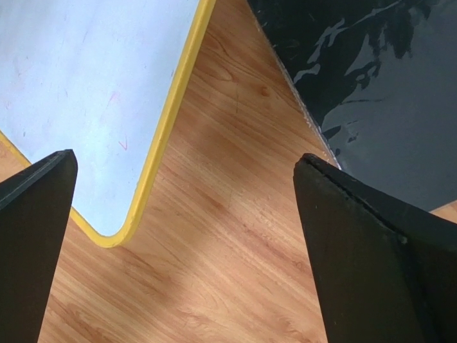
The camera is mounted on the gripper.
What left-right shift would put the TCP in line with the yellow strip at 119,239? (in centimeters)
left 3.4 cm
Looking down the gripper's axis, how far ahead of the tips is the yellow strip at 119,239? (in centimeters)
0.6 cm
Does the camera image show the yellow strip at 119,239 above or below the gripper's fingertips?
below
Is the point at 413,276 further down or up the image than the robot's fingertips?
down
